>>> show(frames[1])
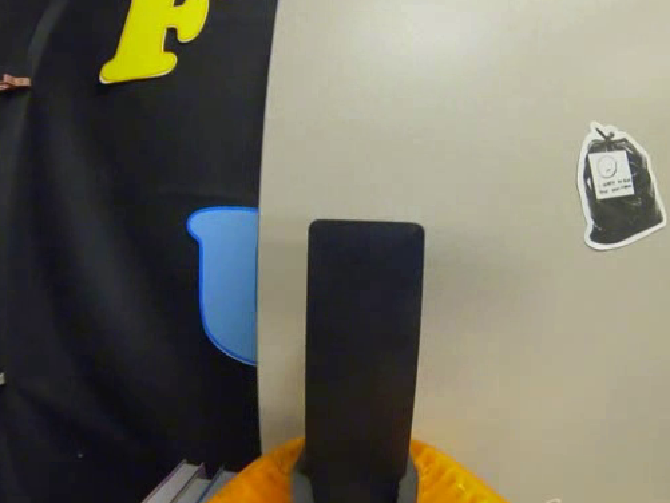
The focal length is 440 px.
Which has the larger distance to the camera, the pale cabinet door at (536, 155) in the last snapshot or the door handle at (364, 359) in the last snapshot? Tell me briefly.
The pale cabinet door is further away.
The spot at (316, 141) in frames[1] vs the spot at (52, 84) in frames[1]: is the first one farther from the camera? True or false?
false
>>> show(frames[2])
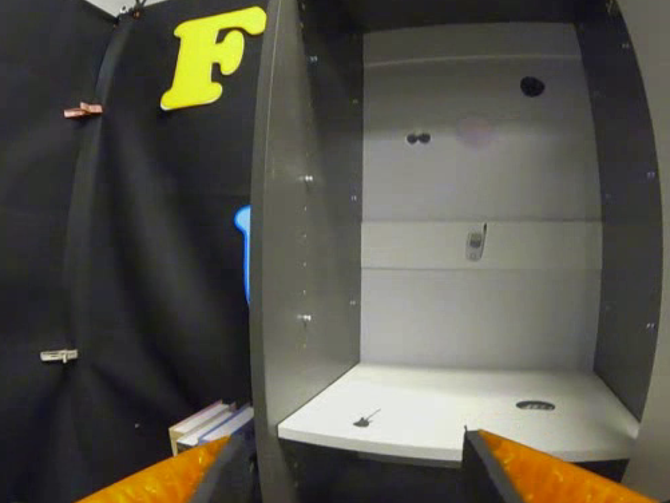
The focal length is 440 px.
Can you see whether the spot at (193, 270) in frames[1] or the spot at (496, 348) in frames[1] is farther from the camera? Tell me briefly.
That's the spot at (193, 270) in frames[1].
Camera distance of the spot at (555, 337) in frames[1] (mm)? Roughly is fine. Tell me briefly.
It's 159 mm away.
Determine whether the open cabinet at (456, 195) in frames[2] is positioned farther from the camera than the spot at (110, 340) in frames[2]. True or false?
false
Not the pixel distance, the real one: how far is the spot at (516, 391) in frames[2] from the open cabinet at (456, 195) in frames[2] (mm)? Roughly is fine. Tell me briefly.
I get 317 mm.
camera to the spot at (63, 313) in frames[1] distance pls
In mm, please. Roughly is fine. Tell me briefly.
Close to 665 mm.
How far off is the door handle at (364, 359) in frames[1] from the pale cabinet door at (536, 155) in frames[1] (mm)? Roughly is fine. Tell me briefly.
That's roughly 117 mm.
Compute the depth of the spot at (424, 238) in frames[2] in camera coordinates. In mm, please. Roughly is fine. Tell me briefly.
Looks like 608 mm.
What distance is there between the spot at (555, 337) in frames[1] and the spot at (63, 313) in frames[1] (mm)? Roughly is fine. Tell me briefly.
Roughly 782 mm in a straight line.
